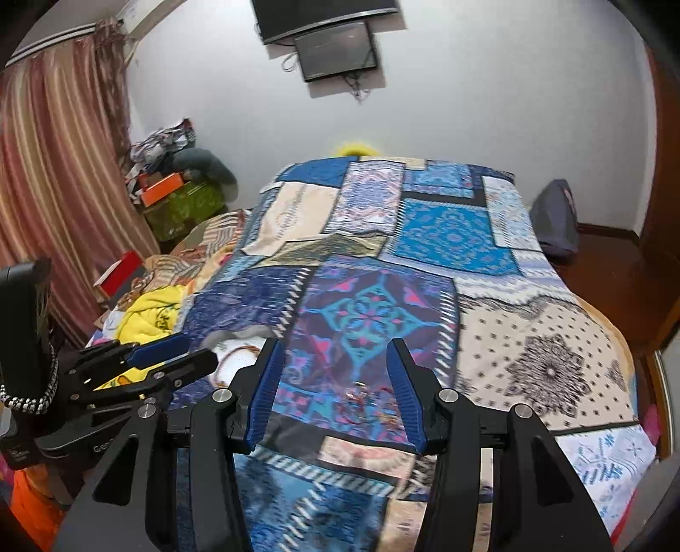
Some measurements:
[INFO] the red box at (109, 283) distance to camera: 911 mm.
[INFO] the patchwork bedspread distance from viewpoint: 407 mm.
